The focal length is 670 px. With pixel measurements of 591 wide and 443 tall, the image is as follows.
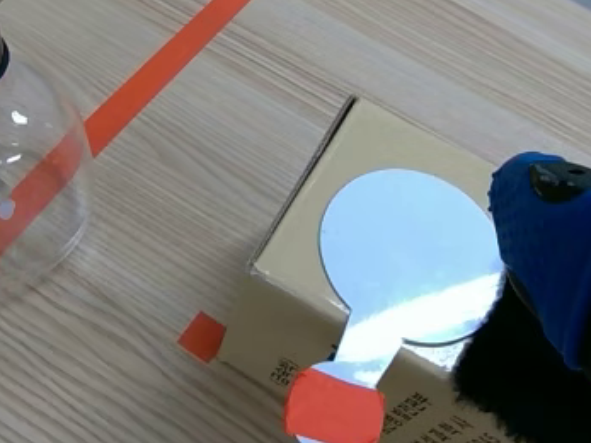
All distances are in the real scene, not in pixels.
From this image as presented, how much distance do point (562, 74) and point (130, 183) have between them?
0.313m

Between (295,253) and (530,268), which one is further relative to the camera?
(295,253)

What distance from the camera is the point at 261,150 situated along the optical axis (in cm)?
38.5

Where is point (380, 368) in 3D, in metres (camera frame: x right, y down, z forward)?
(0.028, 0.048, 0.223)

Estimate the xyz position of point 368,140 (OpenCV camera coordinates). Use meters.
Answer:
(0.030, -0.033, 0.269)

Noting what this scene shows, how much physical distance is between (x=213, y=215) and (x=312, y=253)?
0.423 feet

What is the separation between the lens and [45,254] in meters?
0.308

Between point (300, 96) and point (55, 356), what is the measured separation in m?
0.207

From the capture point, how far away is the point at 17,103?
0.254 metres

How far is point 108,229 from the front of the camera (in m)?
0.343

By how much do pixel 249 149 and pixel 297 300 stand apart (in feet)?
0.555

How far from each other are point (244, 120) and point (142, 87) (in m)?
0.064

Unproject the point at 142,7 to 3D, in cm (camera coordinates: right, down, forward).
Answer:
(-10.0, -14.0, 42.3)

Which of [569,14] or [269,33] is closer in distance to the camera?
[269,33]

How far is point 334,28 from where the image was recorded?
1.468 feet

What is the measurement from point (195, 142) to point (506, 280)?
7.91 inches

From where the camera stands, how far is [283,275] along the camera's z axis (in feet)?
0.767

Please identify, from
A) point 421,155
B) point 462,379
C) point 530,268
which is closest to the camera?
point 530,268

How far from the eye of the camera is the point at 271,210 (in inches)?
14.46

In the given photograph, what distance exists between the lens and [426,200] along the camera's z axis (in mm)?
259

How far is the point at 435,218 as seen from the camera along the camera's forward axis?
0.255 meters

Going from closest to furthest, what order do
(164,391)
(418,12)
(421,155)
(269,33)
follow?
(421,155) < (164,391) < (269,33) < (418,12)

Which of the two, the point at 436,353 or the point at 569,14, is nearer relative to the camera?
the point at 436,353
